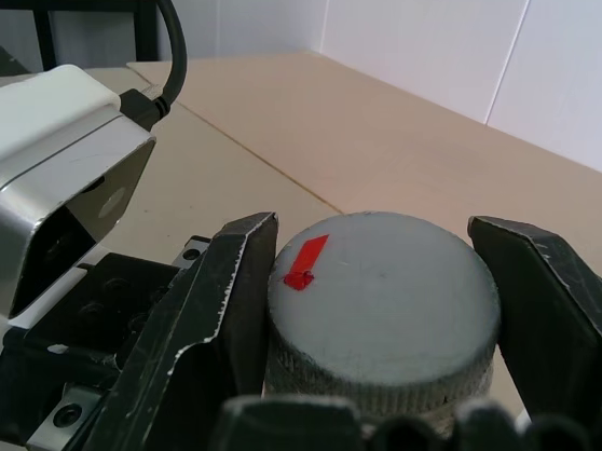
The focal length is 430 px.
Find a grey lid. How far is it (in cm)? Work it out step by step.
Position in the image: (396, 311)
Edges: (268, 300), (498, 307)
Span in the image = √((498 − 268)² + (307 − 300)²) = 230 px
Physical span ≈ 4.4 cm
Distance = focal length × physical span / span in the image = 430 × 4.4 / 230 = 8.2 cm
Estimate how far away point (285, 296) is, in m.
0.081
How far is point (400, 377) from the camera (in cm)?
6.8
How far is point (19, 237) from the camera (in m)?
0.086
